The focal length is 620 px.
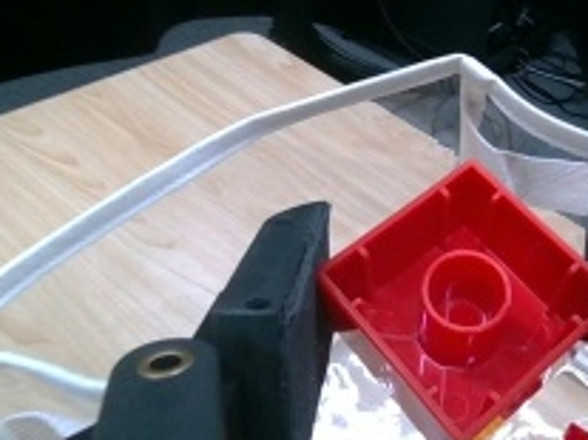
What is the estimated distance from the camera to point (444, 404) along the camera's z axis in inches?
3.38

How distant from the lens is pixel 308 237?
0.092 meters

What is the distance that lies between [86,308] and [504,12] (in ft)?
5.697

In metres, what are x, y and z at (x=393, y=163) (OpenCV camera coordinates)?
(0.085, -0.048, 0.518)

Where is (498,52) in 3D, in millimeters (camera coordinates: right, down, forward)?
(617, -509, 1785)

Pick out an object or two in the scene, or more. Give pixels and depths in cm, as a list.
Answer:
- red brick (467,302): 9.8 cm

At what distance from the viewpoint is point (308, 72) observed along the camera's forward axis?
2.020 ft

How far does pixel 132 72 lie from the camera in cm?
60.0

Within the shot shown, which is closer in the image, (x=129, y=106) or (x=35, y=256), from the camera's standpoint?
(x=35, y=256)

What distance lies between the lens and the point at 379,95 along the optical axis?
241 millimetres

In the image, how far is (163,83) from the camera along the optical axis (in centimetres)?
59.0

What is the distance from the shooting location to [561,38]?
1938 millimetres

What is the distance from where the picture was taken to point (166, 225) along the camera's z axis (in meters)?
0.459

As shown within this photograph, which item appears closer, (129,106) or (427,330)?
(427,330)

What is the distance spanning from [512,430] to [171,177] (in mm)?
246

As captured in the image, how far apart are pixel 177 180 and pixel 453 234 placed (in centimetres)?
14.6

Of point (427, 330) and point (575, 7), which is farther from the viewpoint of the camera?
point (575, 7)

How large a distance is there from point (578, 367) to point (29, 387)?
308 millimetres
